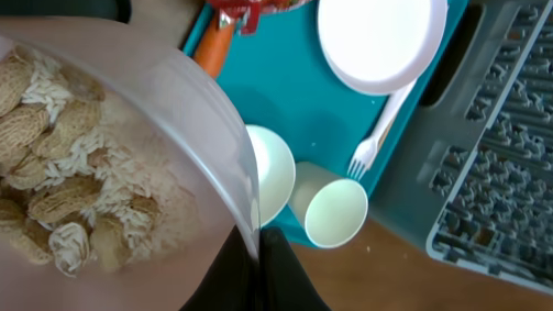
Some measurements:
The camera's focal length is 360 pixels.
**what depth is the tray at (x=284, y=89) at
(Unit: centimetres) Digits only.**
41.1

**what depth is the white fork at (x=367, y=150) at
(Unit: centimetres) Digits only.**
46.4

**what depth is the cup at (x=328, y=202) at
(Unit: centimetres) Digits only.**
41.7

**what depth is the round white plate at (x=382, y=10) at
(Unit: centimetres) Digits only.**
43.2

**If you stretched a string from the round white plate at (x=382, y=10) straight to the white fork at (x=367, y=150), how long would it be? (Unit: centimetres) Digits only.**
17.6

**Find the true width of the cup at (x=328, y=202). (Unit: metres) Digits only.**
0.084

